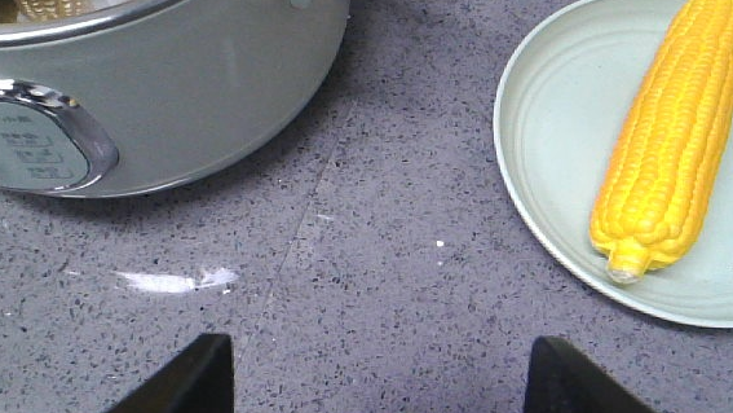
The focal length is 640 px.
If the image were flipped top to bottom before planning, on which side, left or right, would the cob appear?
[A] right [B] left
A
If the image were cropped to keep only x < width / 2, would the pot at (131, 93) be cut out?
[A] yes [B] no
B
Sideways bump of the cob with the gripper: leading edge is left or right, camera view?
[A] left [B] right
B
